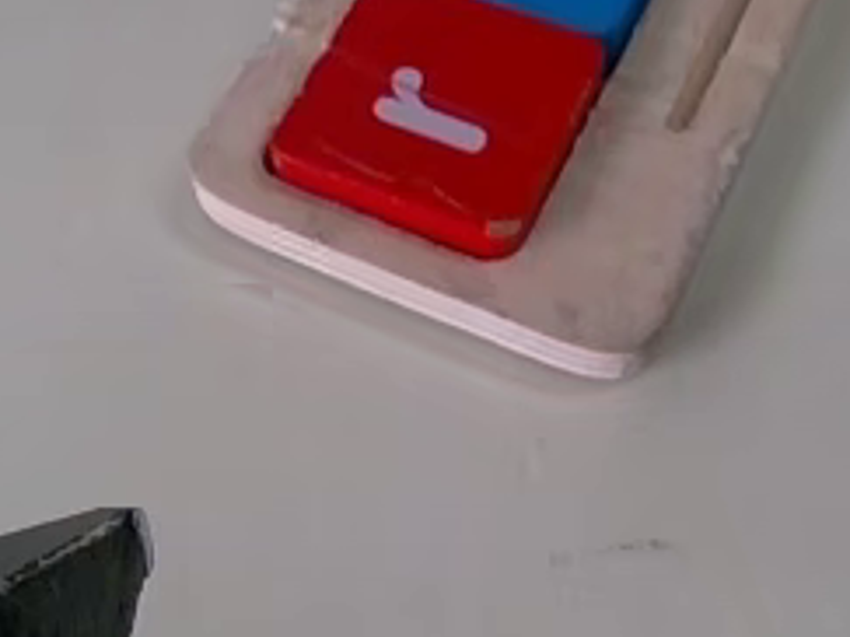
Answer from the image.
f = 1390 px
Teleop here, how wide is the red block at <438, 117> so I can set the jaws, in m? No need to be exact. Answer in a sentence.

My estimate is 0.03 m.

How much distance separates the camera from the red block at <438, 117>, in m? No need to be exact. Tell me briefly.

Around 0.16 m.

